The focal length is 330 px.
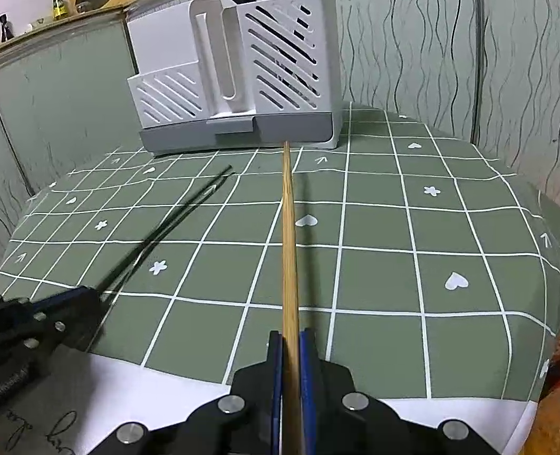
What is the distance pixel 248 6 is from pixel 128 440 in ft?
1.069

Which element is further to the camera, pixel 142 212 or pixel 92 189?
pixel 92 189

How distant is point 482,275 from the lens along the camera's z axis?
0.167 metres

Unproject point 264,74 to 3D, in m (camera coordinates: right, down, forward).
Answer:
(-0.015, -0.153, 0.298)

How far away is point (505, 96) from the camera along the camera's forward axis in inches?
17.86

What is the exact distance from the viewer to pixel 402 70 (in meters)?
0.548

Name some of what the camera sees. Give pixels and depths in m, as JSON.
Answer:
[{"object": "black chopstick", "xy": [164, 233], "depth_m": 0.244}]

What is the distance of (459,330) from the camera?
14.2 centimetres

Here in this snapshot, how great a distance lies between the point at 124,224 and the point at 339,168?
0.650 feet

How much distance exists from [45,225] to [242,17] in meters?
0.307

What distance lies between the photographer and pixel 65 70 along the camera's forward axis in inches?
25.32

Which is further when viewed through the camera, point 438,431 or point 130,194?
point 130,194

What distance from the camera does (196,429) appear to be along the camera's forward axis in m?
0.064

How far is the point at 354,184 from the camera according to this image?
263 mm

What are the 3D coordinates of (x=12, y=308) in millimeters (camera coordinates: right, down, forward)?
(-163, 43, 143)

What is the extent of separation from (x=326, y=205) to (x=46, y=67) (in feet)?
2.700

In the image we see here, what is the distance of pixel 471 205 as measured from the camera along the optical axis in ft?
0.732

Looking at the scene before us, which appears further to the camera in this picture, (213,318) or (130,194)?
(130,194)
